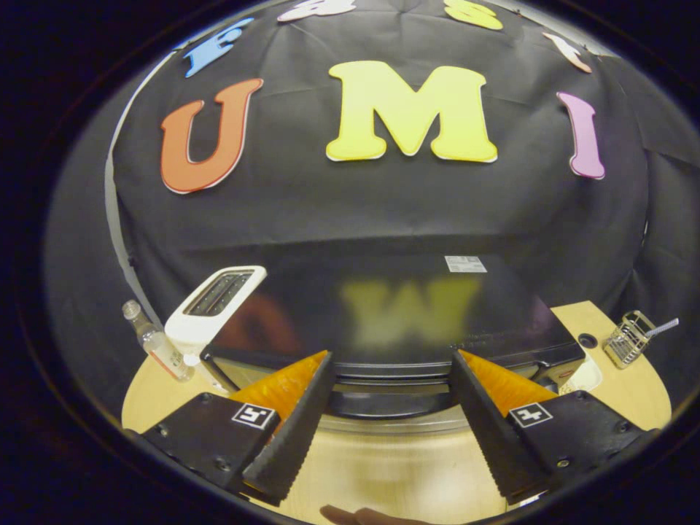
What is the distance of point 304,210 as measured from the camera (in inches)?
17.44

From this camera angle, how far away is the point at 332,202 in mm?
435

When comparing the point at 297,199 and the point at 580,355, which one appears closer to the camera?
the point at 580,355

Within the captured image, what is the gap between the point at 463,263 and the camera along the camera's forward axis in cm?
27.8

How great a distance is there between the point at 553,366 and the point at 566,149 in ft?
1.836

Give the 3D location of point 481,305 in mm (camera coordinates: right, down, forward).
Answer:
(120, 45, 192)

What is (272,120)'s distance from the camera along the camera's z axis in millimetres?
375

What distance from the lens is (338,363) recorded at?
0.151 m

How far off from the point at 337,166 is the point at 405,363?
39.1 cm

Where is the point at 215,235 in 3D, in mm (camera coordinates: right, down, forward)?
(-304, -69, 470)

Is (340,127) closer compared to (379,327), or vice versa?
(379,327)

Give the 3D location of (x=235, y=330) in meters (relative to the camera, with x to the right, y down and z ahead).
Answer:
(-0.107, 0.068, 0.193)

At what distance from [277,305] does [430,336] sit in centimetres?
14.8

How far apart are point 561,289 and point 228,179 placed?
898mm

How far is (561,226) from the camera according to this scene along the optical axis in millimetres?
403

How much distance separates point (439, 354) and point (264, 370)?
0.129 meters

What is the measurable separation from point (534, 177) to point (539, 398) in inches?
20.27

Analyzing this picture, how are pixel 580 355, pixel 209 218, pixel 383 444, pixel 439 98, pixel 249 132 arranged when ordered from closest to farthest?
pixel 580 355
pixel 383 444
pixel 439 98
pixel 249 132
pixel 209 218

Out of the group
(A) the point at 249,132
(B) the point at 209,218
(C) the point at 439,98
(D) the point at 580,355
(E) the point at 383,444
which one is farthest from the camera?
(B) the point at 209,218

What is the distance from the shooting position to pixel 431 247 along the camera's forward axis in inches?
17.65

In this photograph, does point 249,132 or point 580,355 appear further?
point 249,132

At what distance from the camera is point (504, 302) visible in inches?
7.52

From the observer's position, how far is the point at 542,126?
0.308 m
